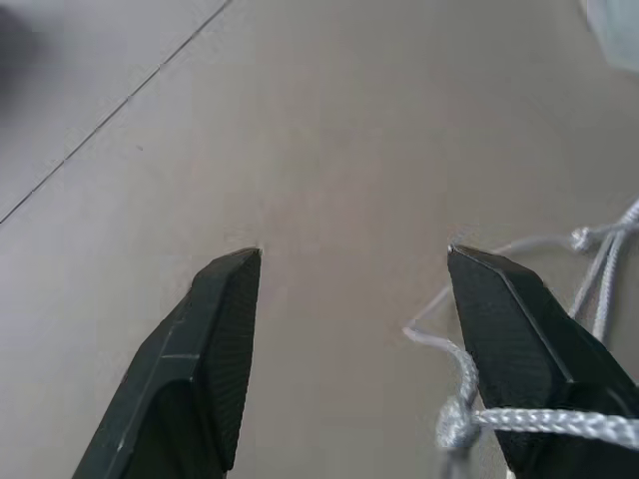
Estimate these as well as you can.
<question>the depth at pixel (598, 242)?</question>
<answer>~16.2 centimetres</answer>
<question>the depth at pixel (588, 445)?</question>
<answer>~5.5 centimetres</answer>
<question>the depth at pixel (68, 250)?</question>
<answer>~20.8 centimetres</answer>
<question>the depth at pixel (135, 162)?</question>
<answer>~22.8 centimetres</answer>
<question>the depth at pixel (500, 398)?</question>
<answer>~7.3 centimetres</answer>
